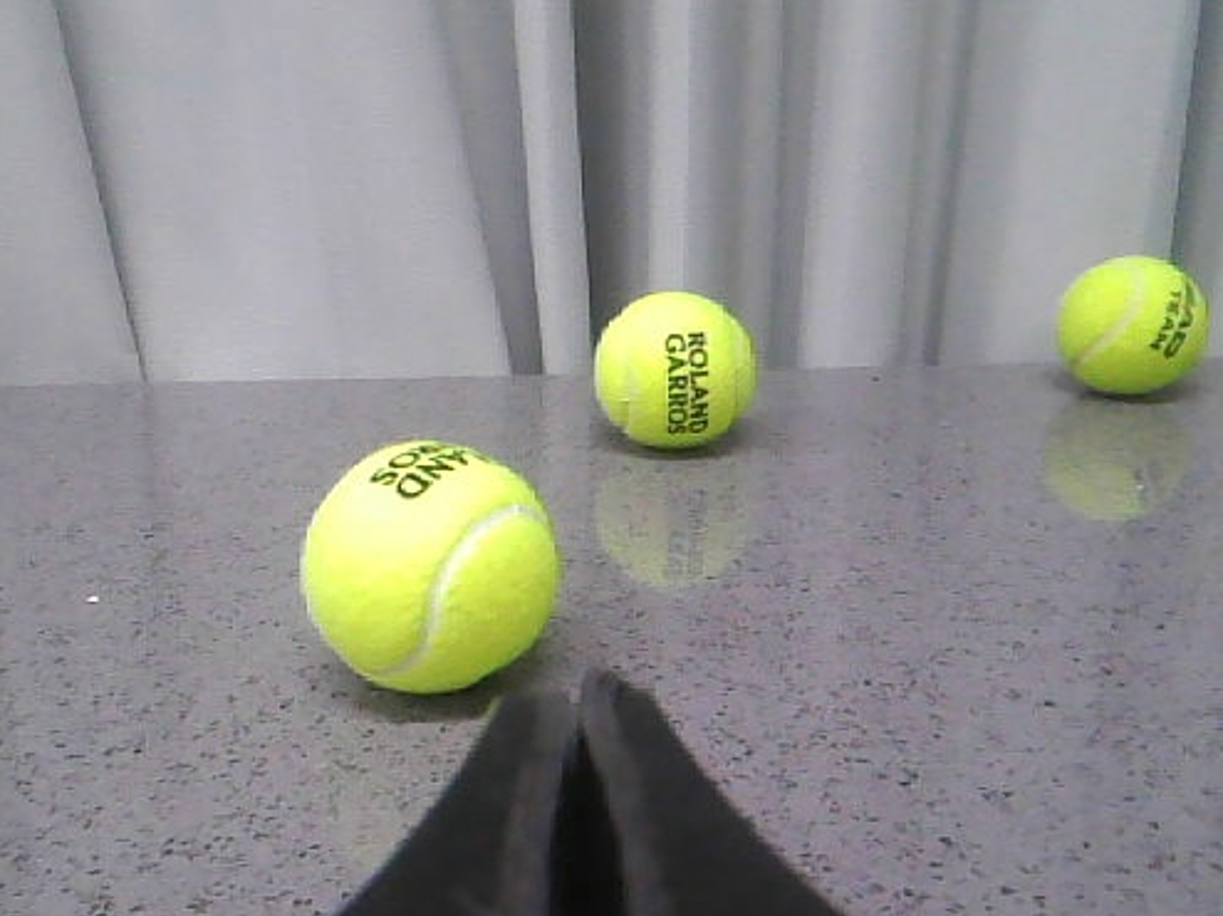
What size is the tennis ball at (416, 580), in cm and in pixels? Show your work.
Physical size ≈ 6.5 cm
Opposite edges: (341, 656), (518, 479)
Size in pixels = √((518 − 341)² + (656 − 479)²) = 250 px
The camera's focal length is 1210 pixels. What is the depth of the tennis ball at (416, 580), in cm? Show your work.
Depth = focal length × physical size ÷ size in pixels = 1210 × 6.5 ÷ 250 = 31.5 cm
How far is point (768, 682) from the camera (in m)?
0.34
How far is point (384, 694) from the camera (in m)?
0.34
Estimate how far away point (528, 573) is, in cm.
31.7
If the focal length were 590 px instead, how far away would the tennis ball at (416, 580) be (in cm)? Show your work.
Depth = focal length × physical size ÷ size in pixels = 590 × 6.5 ÷ 250 = 15.3 cm
